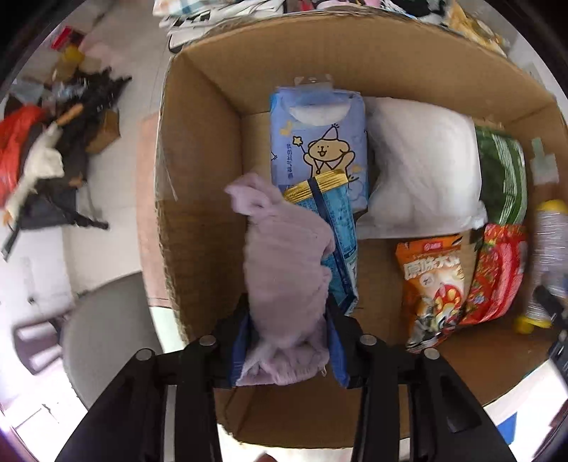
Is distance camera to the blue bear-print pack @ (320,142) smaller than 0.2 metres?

yes

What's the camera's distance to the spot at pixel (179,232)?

0.096 metres

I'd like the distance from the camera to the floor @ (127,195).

0.980 metres

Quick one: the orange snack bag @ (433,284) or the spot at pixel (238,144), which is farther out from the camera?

the spot at pixel (238,144)

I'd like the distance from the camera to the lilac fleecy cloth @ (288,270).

0.089 metres

